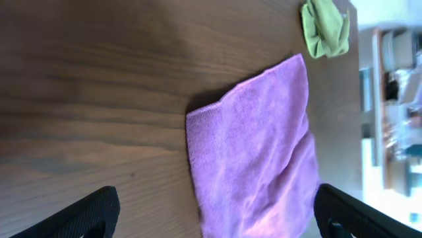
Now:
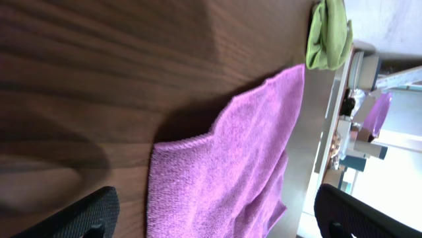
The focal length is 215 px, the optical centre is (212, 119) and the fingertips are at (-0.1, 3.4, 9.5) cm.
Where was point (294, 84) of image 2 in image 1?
[297, 71]
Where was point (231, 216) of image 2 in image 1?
[261, 181]
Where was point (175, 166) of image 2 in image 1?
[199, 123]
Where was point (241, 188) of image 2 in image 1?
[264, 156]
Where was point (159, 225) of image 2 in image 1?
[197, 162]
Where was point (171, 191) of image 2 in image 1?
[200, 139]
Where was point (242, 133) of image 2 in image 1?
[252, 110]
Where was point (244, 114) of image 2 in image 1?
[250, 96]
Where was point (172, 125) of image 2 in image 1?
[195, 104]
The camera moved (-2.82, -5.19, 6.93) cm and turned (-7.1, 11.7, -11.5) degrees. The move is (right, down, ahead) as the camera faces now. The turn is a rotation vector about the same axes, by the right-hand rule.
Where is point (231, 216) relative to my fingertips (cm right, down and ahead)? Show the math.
Same point in image 1: (261, 181)
Lens distortion: small
With the camera's turn undone = (261, 181) rotated by (7.1, -11.7, 11.5) degrees = (206, 156)
Parallax in y = 156 − 216 = -60 px
Pixels from centre = 156 − 119 = 37 px
Depth = (focal length × move down − pixels from centre × move ahead) / parallax = (215 × (-5.19) − 37 × 6.93) / (-60) = (-1115.85 − 256.41) / (-60) = -1372.26 / (-60) = 22.9 cm
Right of the camera = (x − centre x) × depth / focal length = (231 − 212) × 22.9 / 215 = 2.0 cm
Down from the camera = (y − centre y) × depth / focal length = (216 − 119) × 22.9 / 215 = 10.3 cm
From the fingertips = (right, down, depth) − fingertips = (2.0, 10.3, 22.9) − (-0.1, 3.4, 9.5) = (2.1, 6.9, 13.4) cm
Between the fingers? no
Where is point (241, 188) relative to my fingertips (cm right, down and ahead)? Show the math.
Same point in image 1: (264, 156)
Lens distortion: small
With the camera's turn undone = (264, 156) rotated by (7.1, -11.7, 11.5) degrees = (214, 133)
Parallax in y = 133 − 188 = -55 px
Pixels from centre = 133 − 119 = 14 px
Depth = (focal length × move down − pixels from centre × move ahead) / parallax = (215 × (-5.19) − 14 × 6.93) / (-55) = (-1115.85 − 97.02) / (-55) = -1212.87 / (-55) = 22.1 cm
Right of the camera = (x − centre x) × depth / focal length = (241 − 212) × 22.1 / 215 = 3.0 cm
Down from the camera = (y − centre y) × depth / focal length = (188 − 119) × 22.1 / 215 = 7.1 cm
From the fingertips = (right, down, depth) − fingertips = (3.0, 7.1, 22.1) − (-0.1, 3.4, 9.5) = (3.1, 3.7, 12.6) cm
Between the fingers? no
